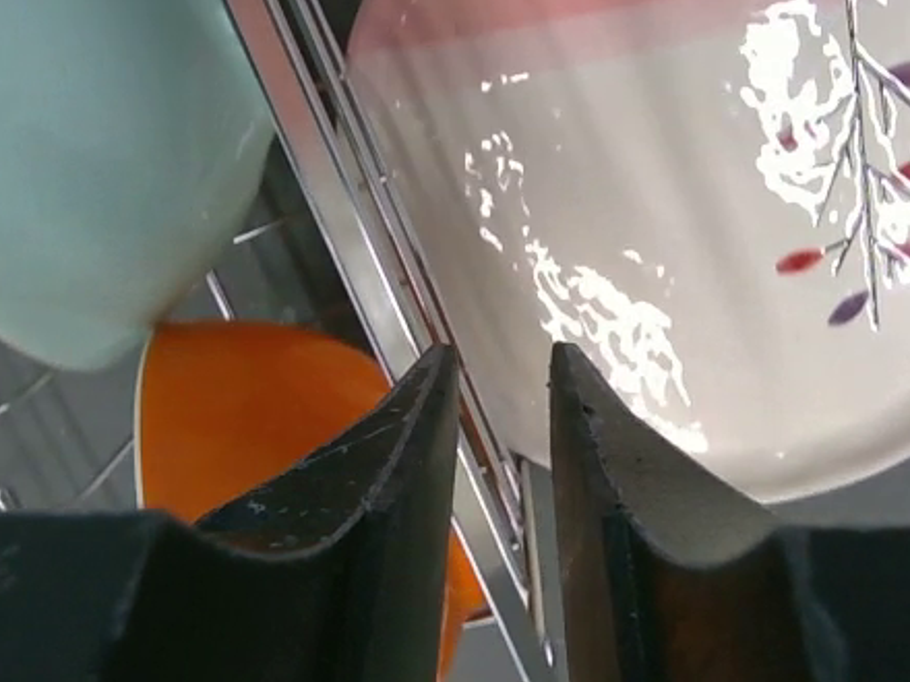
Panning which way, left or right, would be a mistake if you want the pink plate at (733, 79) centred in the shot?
Left.
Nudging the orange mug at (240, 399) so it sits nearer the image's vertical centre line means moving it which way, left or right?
Right.
